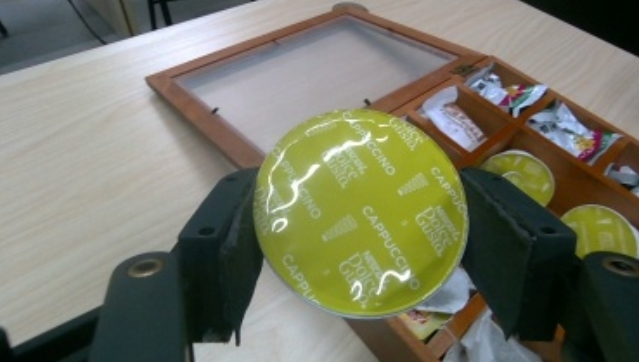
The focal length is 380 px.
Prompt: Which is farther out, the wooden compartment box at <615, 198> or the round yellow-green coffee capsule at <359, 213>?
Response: wooden compartment box

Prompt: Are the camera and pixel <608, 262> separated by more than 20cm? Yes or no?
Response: No

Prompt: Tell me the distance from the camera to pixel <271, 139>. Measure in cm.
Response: 30

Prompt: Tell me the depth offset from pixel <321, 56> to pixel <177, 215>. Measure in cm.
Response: -12

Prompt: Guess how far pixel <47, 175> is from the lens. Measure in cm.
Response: 28

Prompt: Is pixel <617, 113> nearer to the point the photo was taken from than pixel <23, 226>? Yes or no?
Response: No

